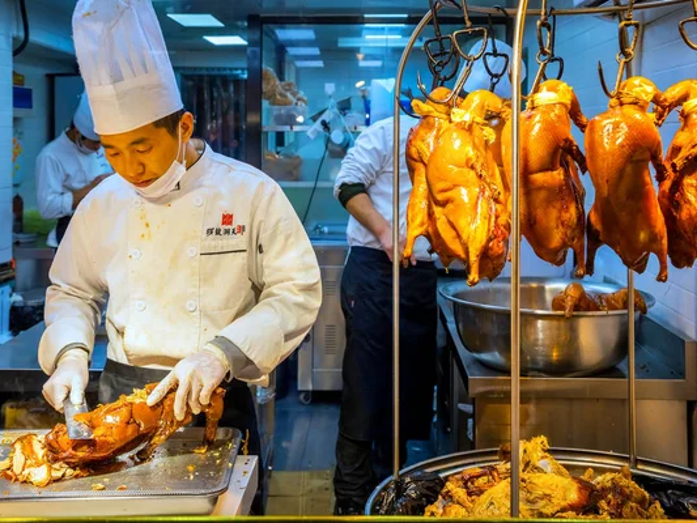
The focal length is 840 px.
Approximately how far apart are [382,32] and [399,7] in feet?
0.44

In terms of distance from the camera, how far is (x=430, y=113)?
5.09 ft

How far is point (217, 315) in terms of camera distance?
203 cm

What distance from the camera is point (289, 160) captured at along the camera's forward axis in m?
3.17

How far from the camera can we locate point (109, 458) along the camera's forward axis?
61.0 inches

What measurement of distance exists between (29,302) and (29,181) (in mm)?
526

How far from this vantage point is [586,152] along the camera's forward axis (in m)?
1.48

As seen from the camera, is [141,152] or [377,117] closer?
[141,152]

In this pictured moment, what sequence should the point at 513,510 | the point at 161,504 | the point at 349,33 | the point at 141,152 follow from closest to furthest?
the point at 513,510 < the point at 161,504 < the point at 141,152 < the point at 349,33

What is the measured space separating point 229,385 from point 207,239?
366 millimetres

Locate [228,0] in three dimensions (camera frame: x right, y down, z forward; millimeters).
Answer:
(-454, -985, 3155)

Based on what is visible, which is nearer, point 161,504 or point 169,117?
point 161,504

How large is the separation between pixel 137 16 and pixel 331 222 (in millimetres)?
1547

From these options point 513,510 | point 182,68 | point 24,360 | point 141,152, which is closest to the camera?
point 513,510

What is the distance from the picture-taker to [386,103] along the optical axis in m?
3.45

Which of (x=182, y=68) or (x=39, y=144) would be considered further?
(x=39, y=144)

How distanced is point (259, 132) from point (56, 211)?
2.77 feet

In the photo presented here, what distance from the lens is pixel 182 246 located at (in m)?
2.04

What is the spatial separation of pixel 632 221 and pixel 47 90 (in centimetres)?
274

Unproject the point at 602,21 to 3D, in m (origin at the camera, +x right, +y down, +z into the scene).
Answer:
(0.97, -0.92, 3.21)

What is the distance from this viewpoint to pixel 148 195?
204 cm

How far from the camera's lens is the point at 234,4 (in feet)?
10.4

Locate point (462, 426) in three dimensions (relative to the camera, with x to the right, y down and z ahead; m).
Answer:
(0.39, 0.57, 2.88)
